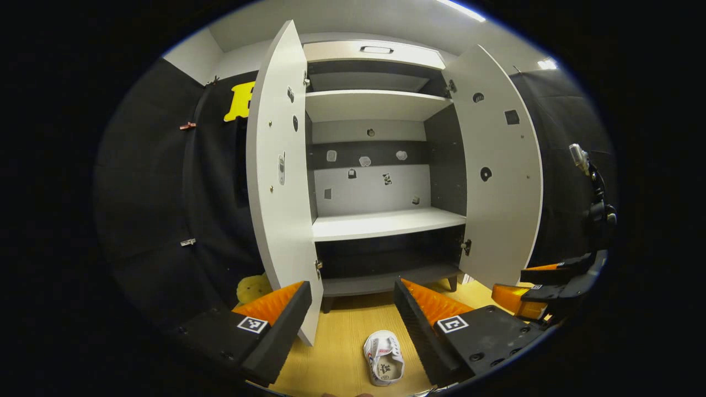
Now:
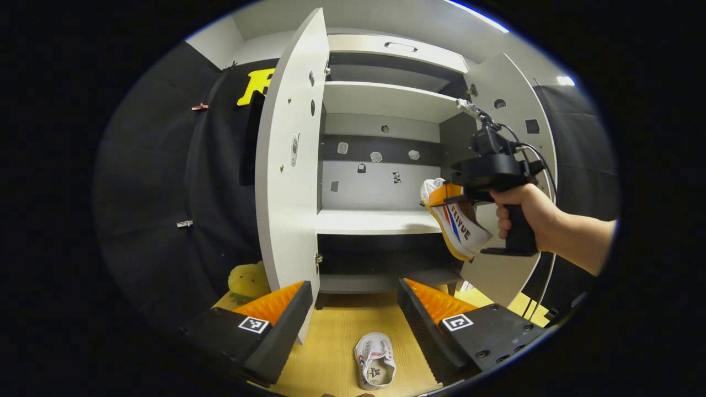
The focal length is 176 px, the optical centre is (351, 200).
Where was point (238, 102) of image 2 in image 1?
[225, 119]
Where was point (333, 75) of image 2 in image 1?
[314, 85]
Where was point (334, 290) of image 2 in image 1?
[338, 293]
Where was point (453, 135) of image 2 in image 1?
[437, 132]
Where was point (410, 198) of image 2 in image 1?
[402, 198]
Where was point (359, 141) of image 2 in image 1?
[347, 148]
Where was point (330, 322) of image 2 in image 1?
[338, 324]
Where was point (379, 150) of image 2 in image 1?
[367, 154]
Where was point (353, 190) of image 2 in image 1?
[346, 196]
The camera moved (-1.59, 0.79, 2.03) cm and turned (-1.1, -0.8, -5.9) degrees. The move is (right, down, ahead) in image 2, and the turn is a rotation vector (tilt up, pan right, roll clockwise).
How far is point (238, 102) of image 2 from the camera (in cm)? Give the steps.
Same point in image 1: (225, 119)
Lens distortion: too large to triangulate
Depth by eye ~ 67.6 cm
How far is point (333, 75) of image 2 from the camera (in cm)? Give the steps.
Same point in image 1: (314, 85)
Lens distortion: too large to triangulate
Depth by eye ~ 53.8 cm
